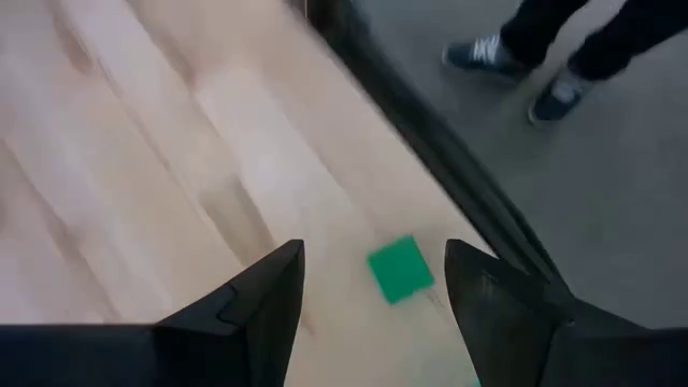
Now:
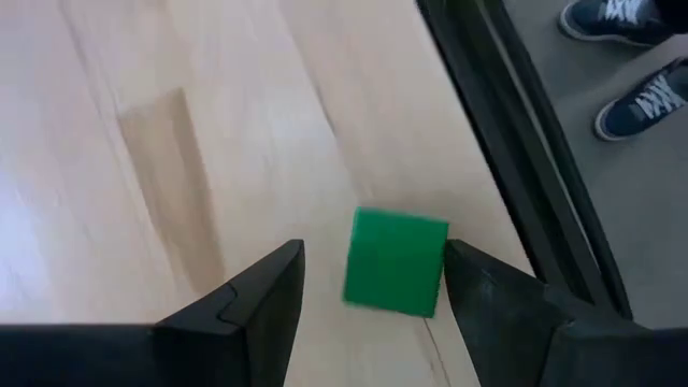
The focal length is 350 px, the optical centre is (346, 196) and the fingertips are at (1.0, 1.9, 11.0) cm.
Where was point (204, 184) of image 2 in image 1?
[267, 233]
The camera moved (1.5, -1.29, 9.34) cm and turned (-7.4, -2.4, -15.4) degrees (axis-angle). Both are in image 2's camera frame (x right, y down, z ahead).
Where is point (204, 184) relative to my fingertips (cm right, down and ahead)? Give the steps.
Same point in image 1: (267, 233)
Lens distortion: small
Without the rotation = (267, 233) rotated by (7.4, 2.4, 15.4) degrees = (281, 168)
Disparity in x = 281 - 204 = 77 px
Pixels from centre = 281 - 346 = -65 px
Depth = (focal length * move right - pixels from centre * move ahead) / disparity = (350 * 1.5 - (-65) * 9.34) / 77 = (525 - (-607.1)) / 77 = 1132.1 / 77 = 14.7 cm
Right of the camera = (x - centre x) * depth / focal length = (204 - 346) * 14.7 / 350 = -6.0 cm
Down from the camera = (y - centre y) * depth / focal length = (184 - 196) * 14.7 / 350 = -0.5 cm
From the fingertips = (right, down, depth) - fingertips = (-6.0, -0.5, 14.7) - (1.0, 1.9, 11.0) = (-7.0, -2.4, 3.7) cm
Between the fingers? no
